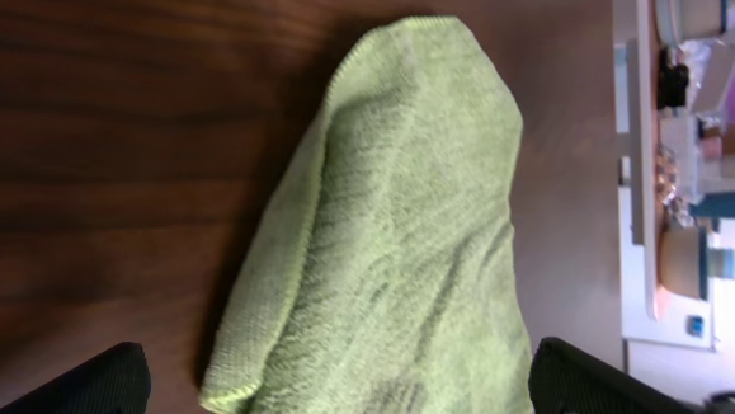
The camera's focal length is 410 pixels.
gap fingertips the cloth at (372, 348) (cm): 10.5
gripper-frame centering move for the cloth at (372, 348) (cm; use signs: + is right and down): [2.0, 7.0]
